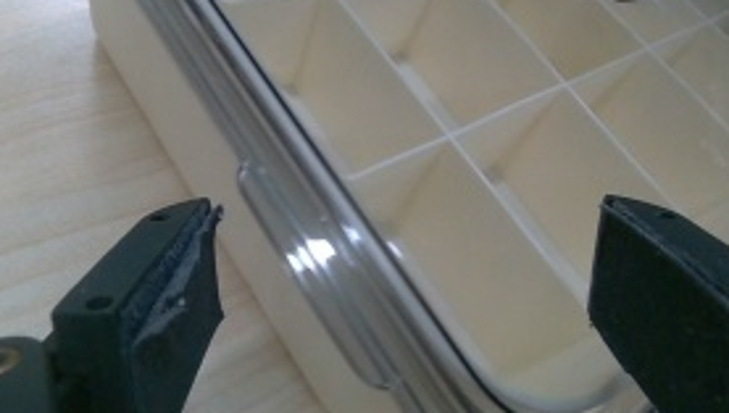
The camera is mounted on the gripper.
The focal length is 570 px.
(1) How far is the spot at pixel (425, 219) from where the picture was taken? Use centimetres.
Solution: 18.0 centimetres.
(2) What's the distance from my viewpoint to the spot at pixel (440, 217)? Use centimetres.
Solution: 17.5 centimetres.
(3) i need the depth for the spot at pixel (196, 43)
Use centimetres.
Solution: 11.3 centimetres.
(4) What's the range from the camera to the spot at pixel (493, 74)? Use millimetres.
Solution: 211 millimetres.
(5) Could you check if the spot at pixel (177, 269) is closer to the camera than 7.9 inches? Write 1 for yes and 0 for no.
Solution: 1
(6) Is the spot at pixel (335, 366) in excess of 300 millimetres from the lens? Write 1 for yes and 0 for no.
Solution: 0
